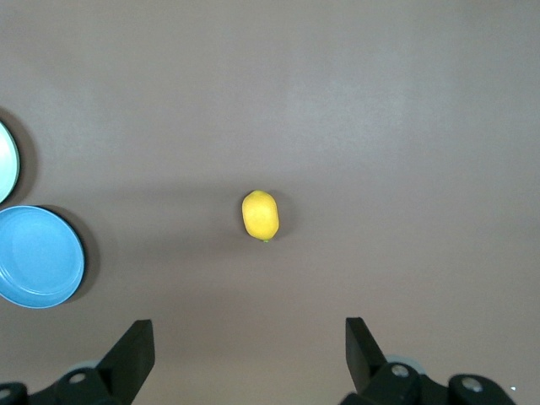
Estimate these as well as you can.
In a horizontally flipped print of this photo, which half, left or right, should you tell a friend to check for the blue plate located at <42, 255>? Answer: right
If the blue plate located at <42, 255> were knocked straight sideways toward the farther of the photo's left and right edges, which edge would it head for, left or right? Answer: right
